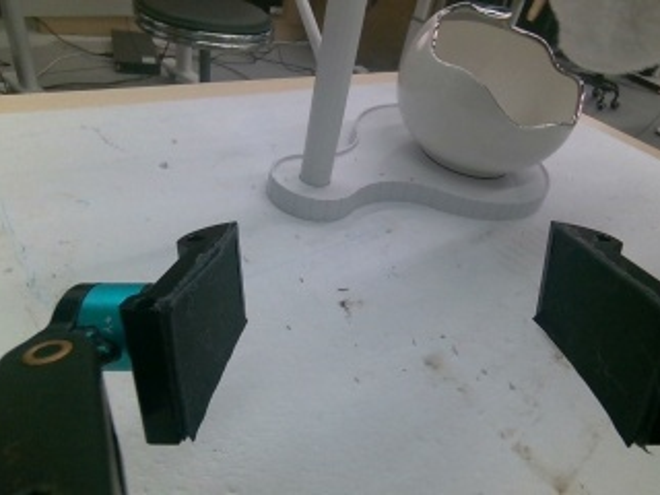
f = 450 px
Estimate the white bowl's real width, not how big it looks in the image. Approx. 12.6 centimetres.
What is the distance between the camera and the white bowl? Approx. 28.3 centimetres.
